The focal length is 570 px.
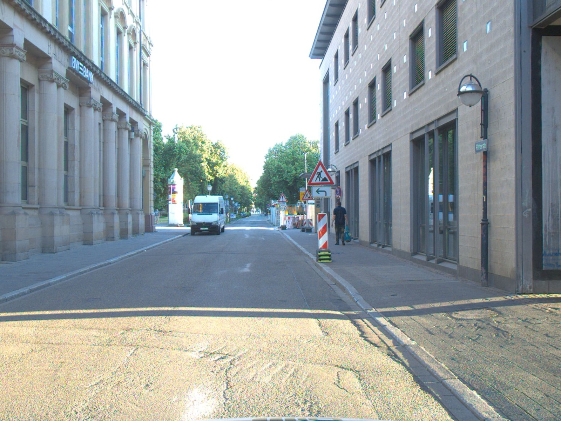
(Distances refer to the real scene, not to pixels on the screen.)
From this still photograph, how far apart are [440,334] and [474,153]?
17.2 ft

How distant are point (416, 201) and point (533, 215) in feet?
21.5

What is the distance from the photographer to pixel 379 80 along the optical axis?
20144mm

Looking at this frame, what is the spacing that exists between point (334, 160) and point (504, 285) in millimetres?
22549

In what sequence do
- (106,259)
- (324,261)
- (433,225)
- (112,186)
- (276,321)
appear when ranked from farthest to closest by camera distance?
(112,186) > (106,259) > (324,261) > (433,225) > (276,321)

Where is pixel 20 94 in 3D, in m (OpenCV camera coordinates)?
(-7.66, -3.27, 16.51)

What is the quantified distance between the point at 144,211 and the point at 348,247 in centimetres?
1927

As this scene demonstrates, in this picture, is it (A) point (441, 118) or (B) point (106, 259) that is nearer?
(A) point (441, 118)

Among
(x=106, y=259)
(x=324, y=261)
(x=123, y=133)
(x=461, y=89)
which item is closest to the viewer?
(x=461, y=89)

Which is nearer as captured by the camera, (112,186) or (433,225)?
(433,225)

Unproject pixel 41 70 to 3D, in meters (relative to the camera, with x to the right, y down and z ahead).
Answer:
(-8.13, -4.52, 19.02)

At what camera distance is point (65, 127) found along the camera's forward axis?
22900mm

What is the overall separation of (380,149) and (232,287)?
1035cm

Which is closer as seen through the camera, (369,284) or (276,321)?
(276,321)

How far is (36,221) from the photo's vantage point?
18.5 metres

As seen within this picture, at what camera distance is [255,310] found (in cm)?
892

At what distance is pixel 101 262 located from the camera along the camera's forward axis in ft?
56.3

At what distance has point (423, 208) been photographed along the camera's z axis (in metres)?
15.9

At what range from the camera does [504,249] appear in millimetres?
10066

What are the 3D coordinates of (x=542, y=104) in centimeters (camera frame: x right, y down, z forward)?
(431, -167, 941)

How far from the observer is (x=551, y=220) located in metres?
9.39

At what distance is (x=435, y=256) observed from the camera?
14.4 metres

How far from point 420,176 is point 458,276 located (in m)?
4.56
